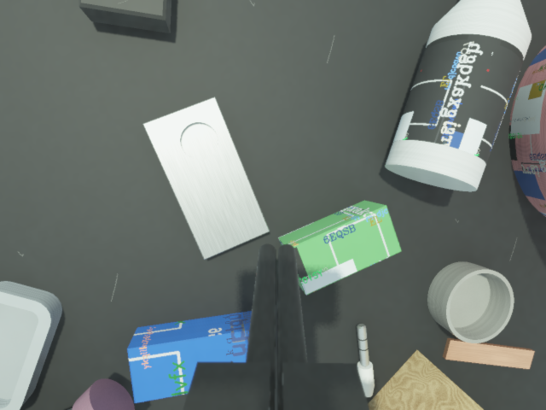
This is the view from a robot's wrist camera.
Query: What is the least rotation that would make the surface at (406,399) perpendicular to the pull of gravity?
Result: ~90°.
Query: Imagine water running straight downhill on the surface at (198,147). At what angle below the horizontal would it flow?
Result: ~0°.
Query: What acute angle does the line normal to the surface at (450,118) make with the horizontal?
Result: ~58°.
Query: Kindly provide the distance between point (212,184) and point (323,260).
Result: ~3 inches.
